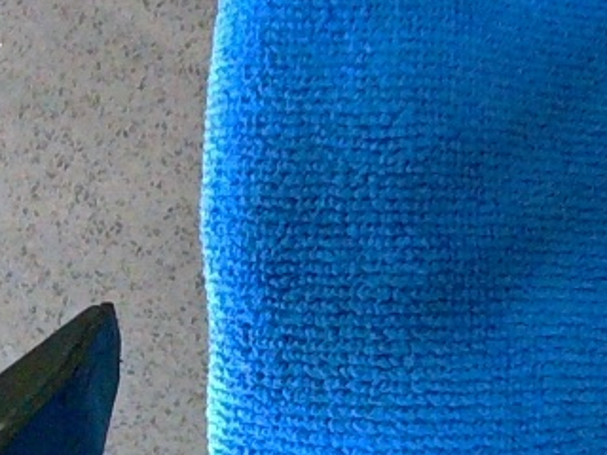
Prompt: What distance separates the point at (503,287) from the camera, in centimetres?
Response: 13.7 cm

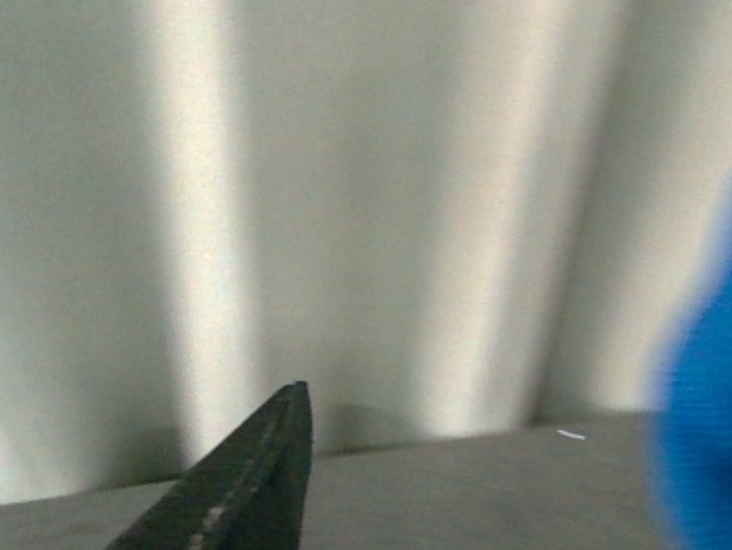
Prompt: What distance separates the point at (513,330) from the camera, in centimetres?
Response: 50.9 cm

